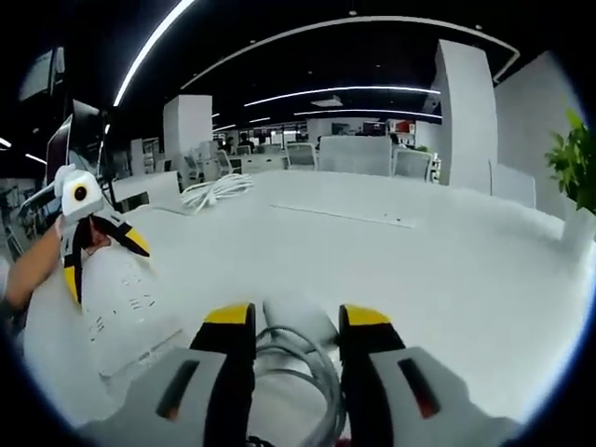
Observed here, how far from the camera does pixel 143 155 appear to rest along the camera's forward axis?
432.0cm

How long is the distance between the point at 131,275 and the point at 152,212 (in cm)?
38.3

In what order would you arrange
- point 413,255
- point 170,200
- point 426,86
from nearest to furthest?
point 413,255
point 170,200
point 426,86

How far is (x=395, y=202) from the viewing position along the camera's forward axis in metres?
0.428

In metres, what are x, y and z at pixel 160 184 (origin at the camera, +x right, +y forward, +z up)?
(-1.448, 1.695, 0.395)

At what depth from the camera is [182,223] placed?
351mm

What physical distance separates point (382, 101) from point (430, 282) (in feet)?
18.549

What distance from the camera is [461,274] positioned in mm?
163

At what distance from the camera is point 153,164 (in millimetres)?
4518

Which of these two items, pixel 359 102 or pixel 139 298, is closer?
pixel 139 298

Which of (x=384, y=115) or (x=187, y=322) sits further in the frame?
(x=384, y=115)

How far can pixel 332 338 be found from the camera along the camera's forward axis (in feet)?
0.294

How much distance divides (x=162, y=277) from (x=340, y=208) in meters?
0.337

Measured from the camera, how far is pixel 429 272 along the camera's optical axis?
17.8 centimetres

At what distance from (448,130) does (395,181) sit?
6.729 feet

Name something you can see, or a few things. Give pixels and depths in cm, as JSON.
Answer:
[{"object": "charger", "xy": [300, 318], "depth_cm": 9.9}]

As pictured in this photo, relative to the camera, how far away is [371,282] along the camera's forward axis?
178 mm

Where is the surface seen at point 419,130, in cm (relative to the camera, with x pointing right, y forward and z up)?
(330.2, 413.9, 246.6)
